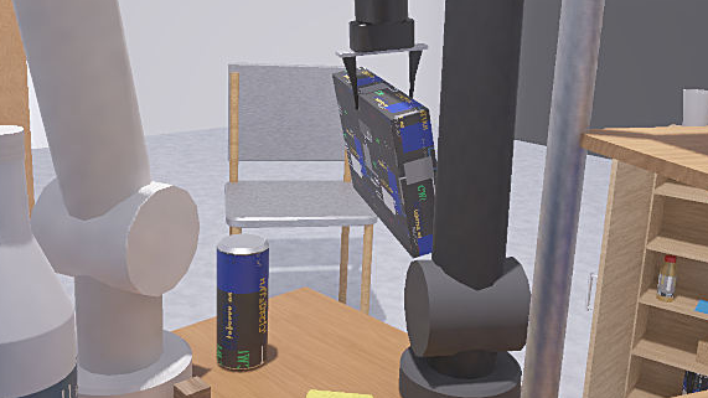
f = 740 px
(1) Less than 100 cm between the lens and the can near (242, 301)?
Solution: Yes.
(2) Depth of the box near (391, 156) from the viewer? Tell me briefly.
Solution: Around 95.8 cm.
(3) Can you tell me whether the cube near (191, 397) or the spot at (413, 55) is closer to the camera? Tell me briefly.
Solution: The cube near (191, 397) is nearer.
